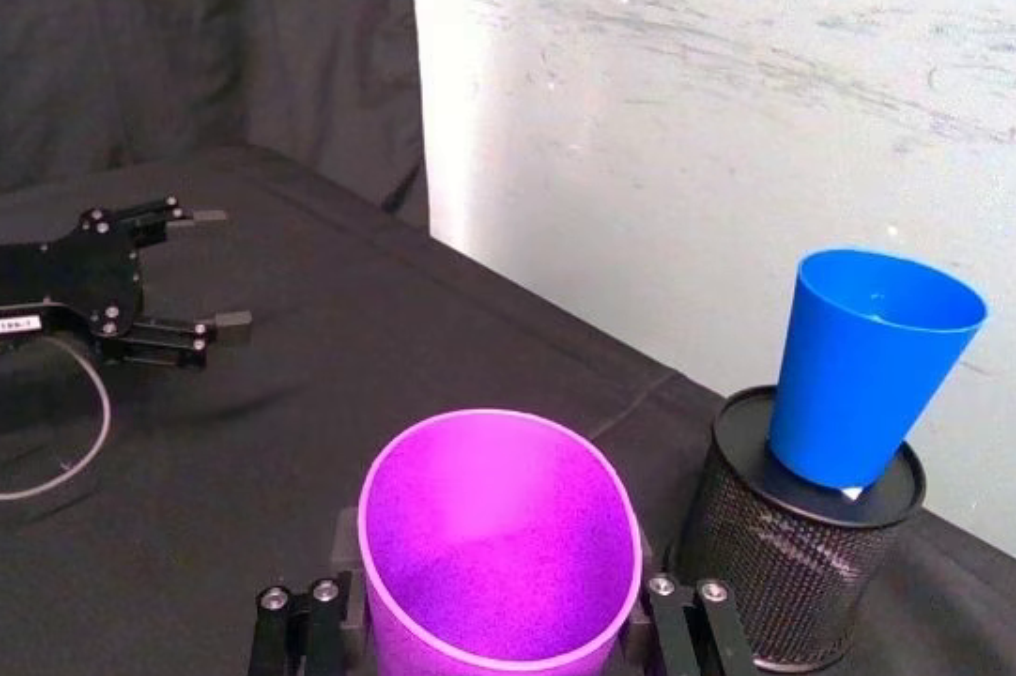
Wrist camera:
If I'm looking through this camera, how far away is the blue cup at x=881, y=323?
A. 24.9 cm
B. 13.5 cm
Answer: A. 24.9 cm
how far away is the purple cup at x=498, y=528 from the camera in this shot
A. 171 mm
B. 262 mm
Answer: A. 171 mm
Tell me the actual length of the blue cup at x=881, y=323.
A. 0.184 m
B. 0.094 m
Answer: B. 0.094 m
